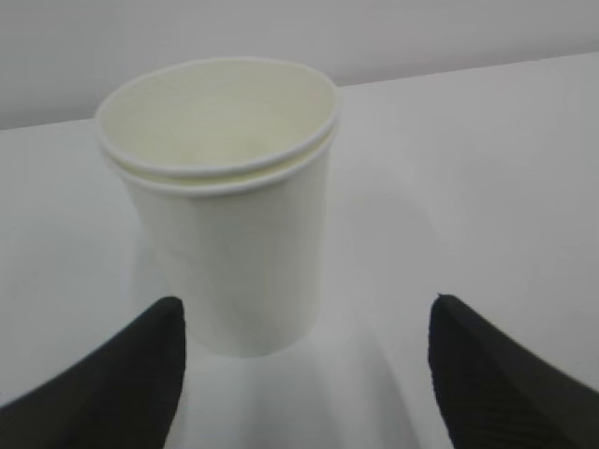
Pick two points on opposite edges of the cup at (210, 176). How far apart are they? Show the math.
True size: about 9.9 cm
Edge pixels: (192, 334), (224, 58)
Apparent size = sqrt((224 - 192)^2 + (334 - 58)^2) = 278 px
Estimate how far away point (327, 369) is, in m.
0.159
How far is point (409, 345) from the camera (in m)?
0.165
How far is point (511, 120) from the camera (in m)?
0.298
